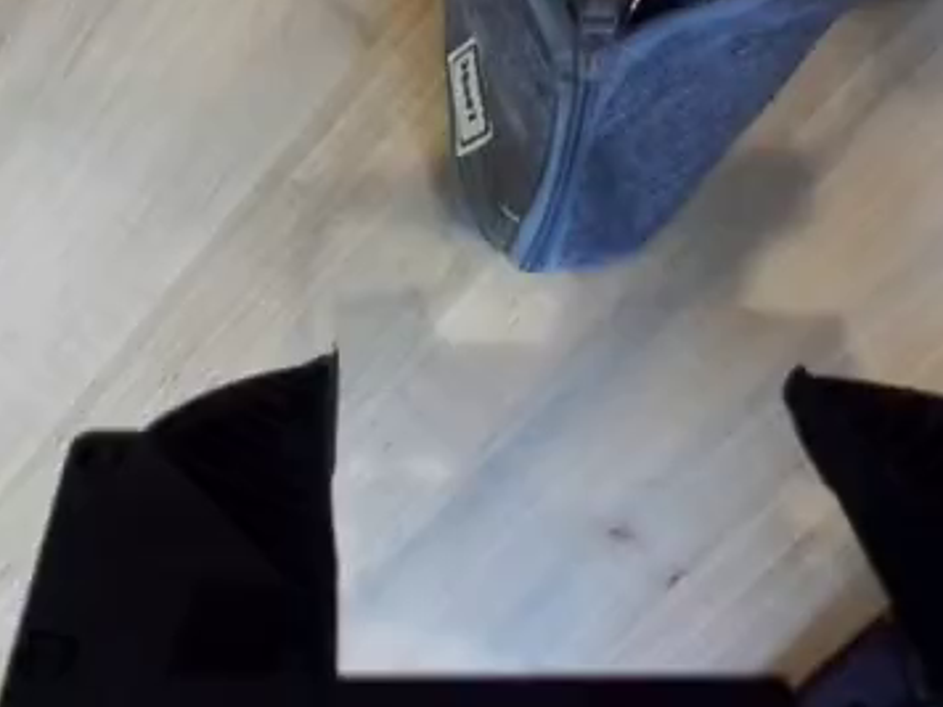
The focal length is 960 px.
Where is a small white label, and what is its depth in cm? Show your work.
Location: (464, 59)
Edges: (462, 47), (475, 149)
Apparent span = sqrt((475 - 462)^2 + (149 - 47)^2) = 103 px
Real span: about 3.5 cm
Depth = focal length * real span / apparent span = 960 * 3.5 / 103 = 32.6 cm
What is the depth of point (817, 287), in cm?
35.5
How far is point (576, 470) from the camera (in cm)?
37.9
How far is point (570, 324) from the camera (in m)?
0.374
